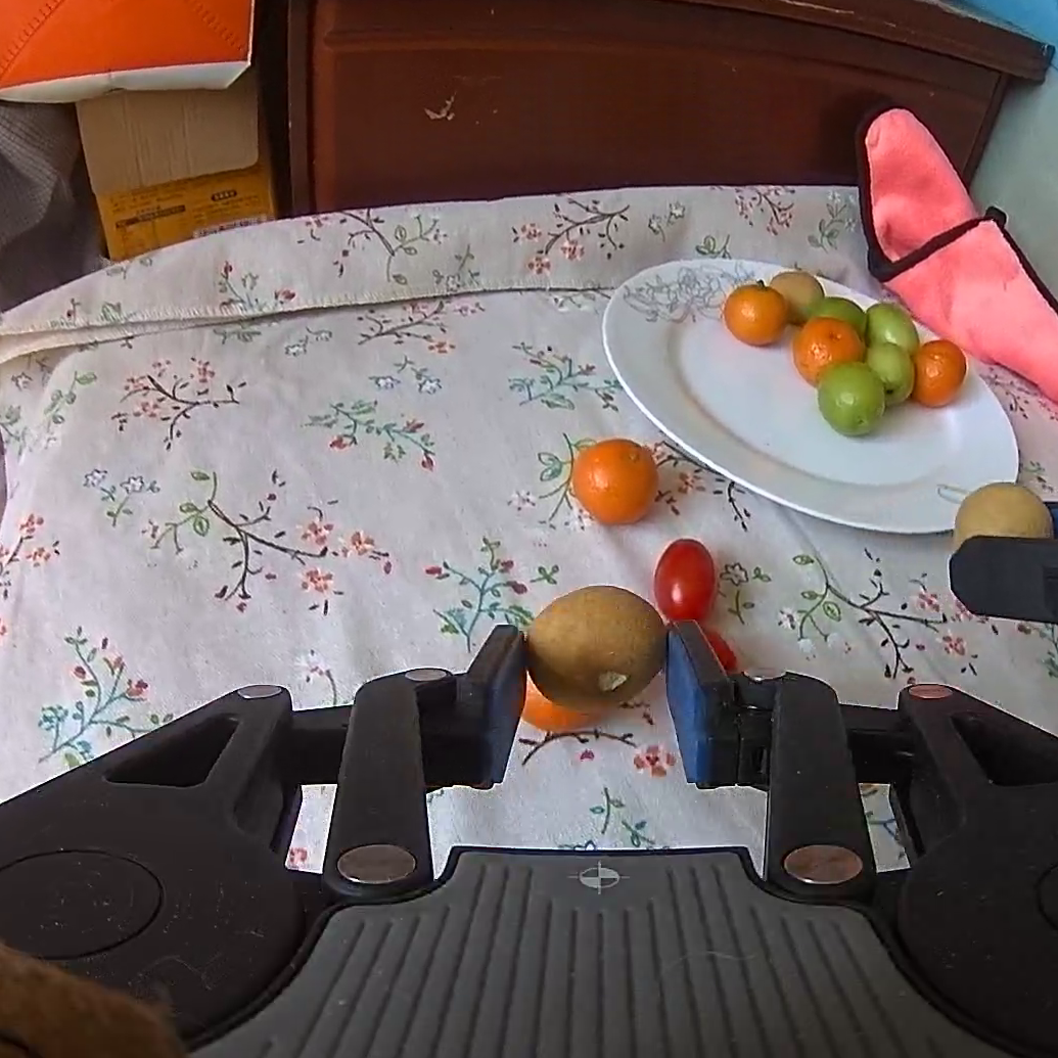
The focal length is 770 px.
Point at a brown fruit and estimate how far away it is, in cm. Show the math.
Location: (598, 639)
Opposite edges: (593, 587), (599, 711)
Size in pixels = sqrt((599 - 593)^2 + (711 - 587)^2) = 124 px
Physical size ≈ 2.4 cm
Distance = focal length * physical size / size in pixels = 770 * 2.4 / 124 = 14.9 cm
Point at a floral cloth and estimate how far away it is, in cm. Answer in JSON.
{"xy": [291, 450], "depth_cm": 26.9}
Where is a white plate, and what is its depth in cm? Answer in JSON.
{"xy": [734, 404], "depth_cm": 32.5}
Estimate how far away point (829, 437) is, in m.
0.32
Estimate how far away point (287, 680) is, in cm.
20.6
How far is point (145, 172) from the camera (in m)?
0.41
